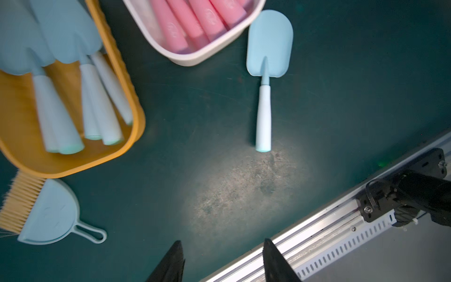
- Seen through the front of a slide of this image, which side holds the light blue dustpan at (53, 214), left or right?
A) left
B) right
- A
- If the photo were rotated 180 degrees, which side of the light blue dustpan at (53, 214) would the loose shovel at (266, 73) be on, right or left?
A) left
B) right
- A
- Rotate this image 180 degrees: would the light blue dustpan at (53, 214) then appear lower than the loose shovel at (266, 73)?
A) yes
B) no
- B
